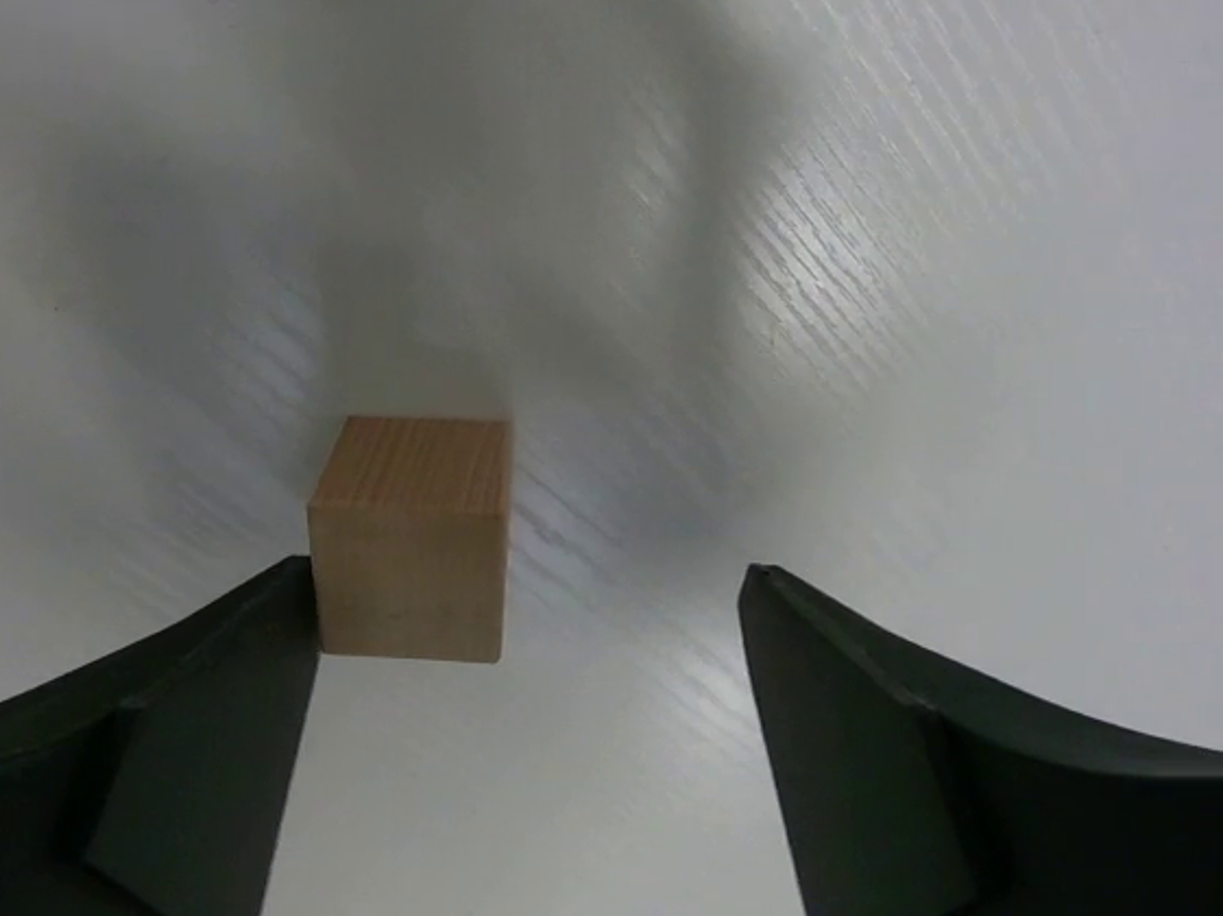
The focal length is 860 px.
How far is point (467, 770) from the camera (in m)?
0.195
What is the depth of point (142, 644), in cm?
10.2
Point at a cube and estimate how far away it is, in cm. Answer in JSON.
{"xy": [410, 502], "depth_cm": 12.7}
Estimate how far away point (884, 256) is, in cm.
13.6
